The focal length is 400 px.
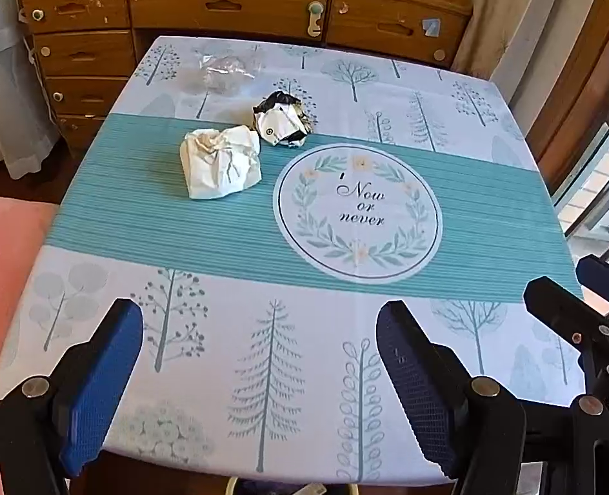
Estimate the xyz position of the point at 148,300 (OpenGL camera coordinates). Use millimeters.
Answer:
(-154, -55, -374)

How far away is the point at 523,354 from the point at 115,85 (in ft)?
3.829

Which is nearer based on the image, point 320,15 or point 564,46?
point 564,46

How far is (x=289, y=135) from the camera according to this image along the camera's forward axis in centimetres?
47.8

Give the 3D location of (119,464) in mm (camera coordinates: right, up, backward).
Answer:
(-430, -551, -796)

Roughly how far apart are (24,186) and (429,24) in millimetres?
1431

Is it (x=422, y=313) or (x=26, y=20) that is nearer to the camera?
(x=422, y=313)

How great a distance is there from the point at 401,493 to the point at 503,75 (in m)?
1.042

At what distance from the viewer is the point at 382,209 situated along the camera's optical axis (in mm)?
476

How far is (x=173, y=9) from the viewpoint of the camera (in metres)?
0.806

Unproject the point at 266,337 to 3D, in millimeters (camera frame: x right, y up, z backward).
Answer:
(-35, -87, -372)

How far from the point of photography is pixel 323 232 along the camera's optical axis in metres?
0.447

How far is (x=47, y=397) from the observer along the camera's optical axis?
0.069 meters

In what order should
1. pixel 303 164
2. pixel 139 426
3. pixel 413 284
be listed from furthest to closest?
pixel 303 164, pixel 413 284, pixel 139 426

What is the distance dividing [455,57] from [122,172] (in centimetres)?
84.6

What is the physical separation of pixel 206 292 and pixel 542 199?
501 millimetres

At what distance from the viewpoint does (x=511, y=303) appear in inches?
16.74

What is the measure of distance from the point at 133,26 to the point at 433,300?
94.7 cm

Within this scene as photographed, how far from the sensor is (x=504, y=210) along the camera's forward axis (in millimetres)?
506

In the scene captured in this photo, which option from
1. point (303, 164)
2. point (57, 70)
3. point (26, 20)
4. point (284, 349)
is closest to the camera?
point (284, 349)

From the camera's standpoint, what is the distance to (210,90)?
1.851ft

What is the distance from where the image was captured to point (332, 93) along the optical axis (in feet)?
1.949
